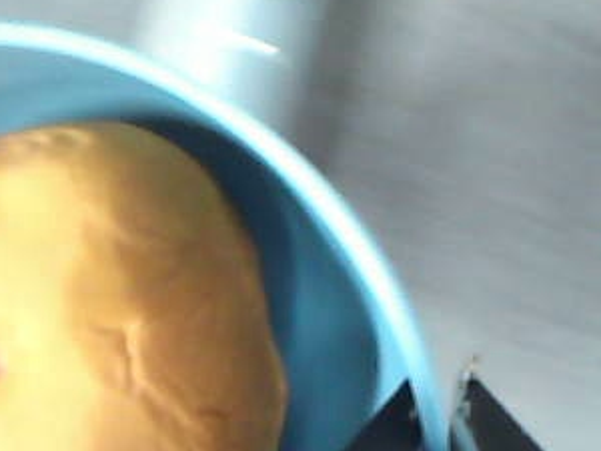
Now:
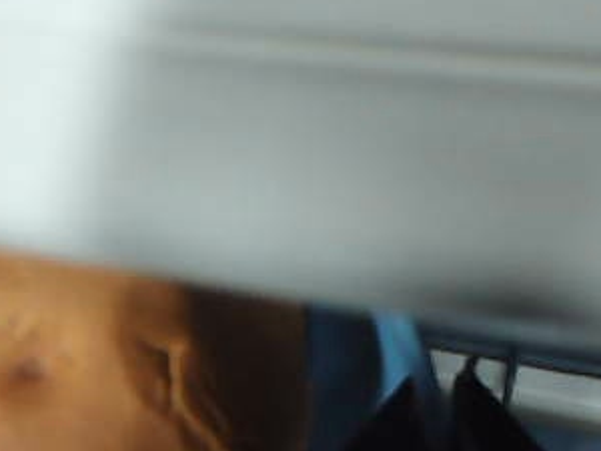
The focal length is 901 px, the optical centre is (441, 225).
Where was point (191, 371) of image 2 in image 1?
moved
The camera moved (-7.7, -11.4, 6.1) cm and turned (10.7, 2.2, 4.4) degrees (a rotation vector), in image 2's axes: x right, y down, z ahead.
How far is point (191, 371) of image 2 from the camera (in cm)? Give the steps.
Same point in image 1: it moved, so can't triangulate
Estimated depth: about 11.3 cm
